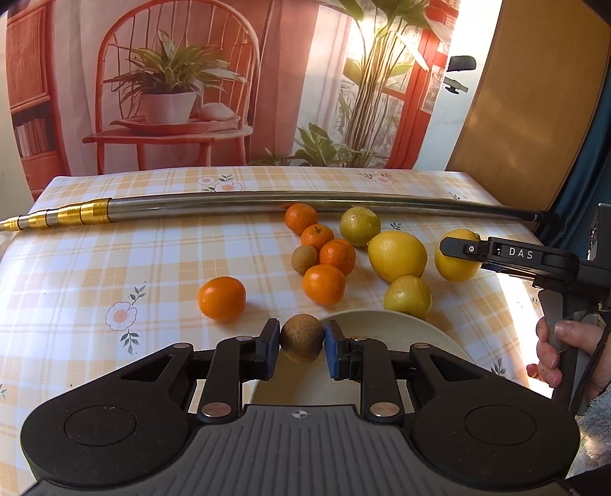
So that the arms' paths don't cross, which object should the left-hand arm in the image handle, the single mandarin at (x=221, y=298) or the greenish lemon at (x=360, y=226)?
[1] the single mandarin
[2] the greenish lemon
1

Which would survive longer if the image were gradually cropped from the left: the big lemon at (x=397, y=256) or the brown kiwi?
[1] the big lemon
[2] the brown kiwi
1

Rotate the picture 90 degrees clockwise. Does the brown kiwi end up below or above the big lemon at (x=397, y=256)?
[1] below
[2] above
2

Someone faces the lens and wants the single mandarin at (x=221, y=298). Starting from the smaller lemon at (x=408, y=297), which way should they reach, their left or right?
[1] left
[2] right
2

